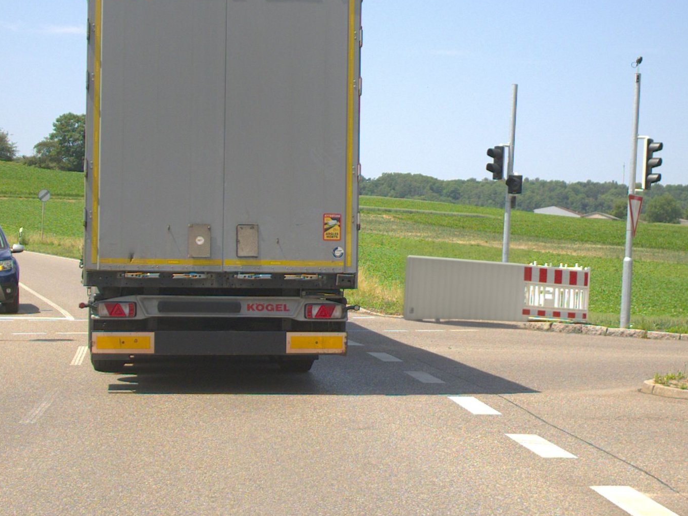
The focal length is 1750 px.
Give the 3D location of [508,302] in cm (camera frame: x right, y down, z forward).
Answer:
(313, 85, 3334)

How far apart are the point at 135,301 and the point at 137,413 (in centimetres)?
303

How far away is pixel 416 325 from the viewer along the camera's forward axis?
3017cm

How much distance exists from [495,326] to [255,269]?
15.0 meters

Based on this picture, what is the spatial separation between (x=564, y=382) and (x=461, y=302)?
1296 cm

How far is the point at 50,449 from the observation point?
1221 cm

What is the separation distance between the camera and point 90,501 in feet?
33.1

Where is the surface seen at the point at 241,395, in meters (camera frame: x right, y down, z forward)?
(-0.97, 1.29, 16.51)

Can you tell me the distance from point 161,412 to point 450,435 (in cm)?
278

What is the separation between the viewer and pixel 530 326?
97.8 ft

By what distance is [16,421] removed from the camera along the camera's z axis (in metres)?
14.3

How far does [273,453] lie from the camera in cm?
1230

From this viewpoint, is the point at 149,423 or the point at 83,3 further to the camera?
the point at 83,3

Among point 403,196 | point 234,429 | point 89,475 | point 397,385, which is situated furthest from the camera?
point 397,385

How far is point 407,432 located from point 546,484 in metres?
3.18

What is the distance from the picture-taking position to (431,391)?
17.5 meters

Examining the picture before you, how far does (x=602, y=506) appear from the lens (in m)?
10.00

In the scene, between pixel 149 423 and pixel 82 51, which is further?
pixel 82 51

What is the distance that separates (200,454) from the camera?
12161 millimetres

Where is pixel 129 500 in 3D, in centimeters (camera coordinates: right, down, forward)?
(-125, 140, 1014)

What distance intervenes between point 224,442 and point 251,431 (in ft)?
2.79

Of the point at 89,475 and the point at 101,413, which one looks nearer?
the point at 89,475

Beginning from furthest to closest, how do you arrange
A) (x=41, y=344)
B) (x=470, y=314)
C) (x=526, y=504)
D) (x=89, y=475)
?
(x=470, y=314), (x=41, y=344), (x=89, y=475), (x=526, y=504)
